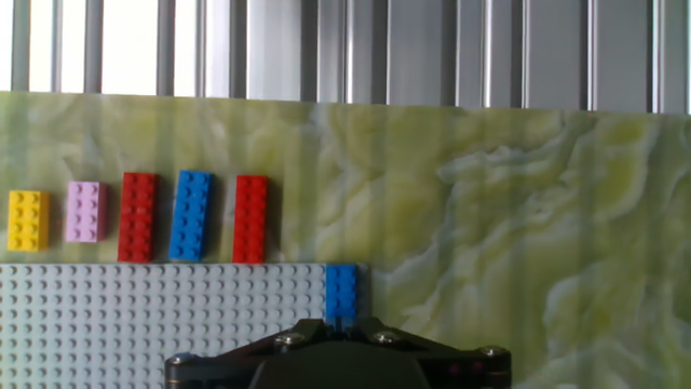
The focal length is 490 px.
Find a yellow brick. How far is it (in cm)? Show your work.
Pixel: (26, 220)
Edge pixels: (28, 190), (28, 251)
Apparent span = 251 - 190 = 61 px
Physical span ≈ 3.2 cm
Depth = focal length × physical span / apparent span = 490 × 3.2 / 61 = 25.7 cm
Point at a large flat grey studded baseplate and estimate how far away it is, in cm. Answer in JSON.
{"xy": [151, 318], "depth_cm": 26.8}
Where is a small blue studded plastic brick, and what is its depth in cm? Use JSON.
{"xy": [340, 292], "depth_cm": 26.4}
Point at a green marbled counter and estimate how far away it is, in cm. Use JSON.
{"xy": [507, 216], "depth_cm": 27.7}
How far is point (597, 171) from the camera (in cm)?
28.0
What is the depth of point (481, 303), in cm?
27.6
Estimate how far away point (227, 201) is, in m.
0.272
